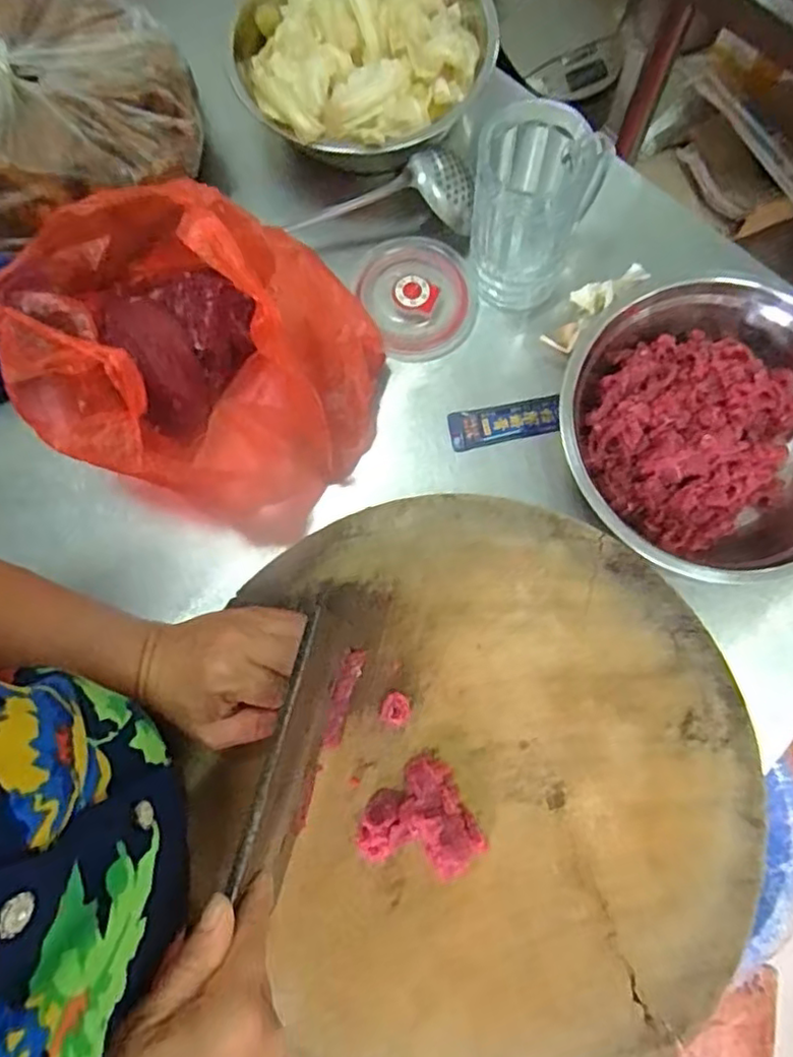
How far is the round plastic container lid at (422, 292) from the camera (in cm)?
53.4
